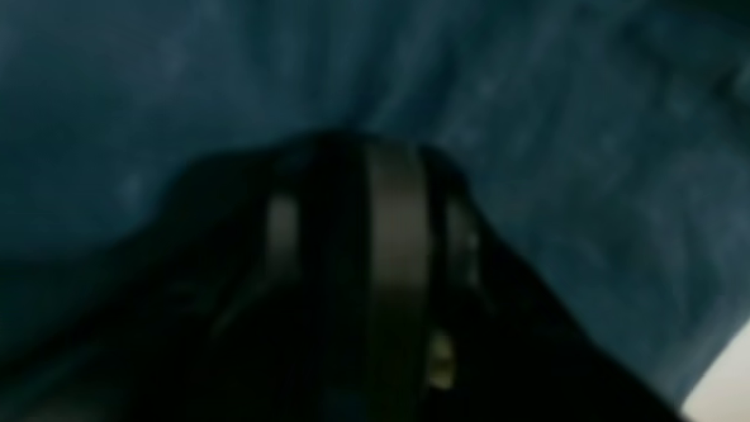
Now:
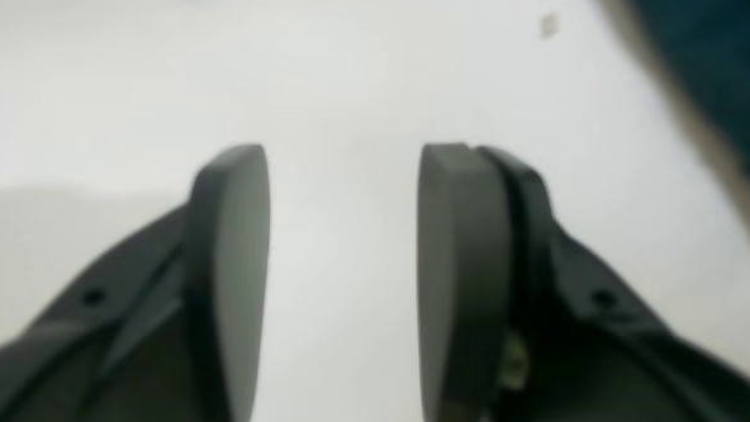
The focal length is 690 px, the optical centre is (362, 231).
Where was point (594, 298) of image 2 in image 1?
on the gripper
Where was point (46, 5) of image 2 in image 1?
out of view
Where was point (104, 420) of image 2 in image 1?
on the gripper
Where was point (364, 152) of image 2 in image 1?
out of view
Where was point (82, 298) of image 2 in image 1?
on the gripper
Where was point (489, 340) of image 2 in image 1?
on the gripper
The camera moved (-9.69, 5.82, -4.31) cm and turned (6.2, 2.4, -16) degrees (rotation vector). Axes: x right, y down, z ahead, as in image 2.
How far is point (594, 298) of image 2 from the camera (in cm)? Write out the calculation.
In image 1: it moves with the camera, so can't triangulate
Estimated depth ≈ 8.6 cm
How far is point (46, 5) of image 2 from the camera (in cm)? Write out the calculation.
In image 1: out of view, so can't triangulate
Estimated depth ≈ 13.0 cm
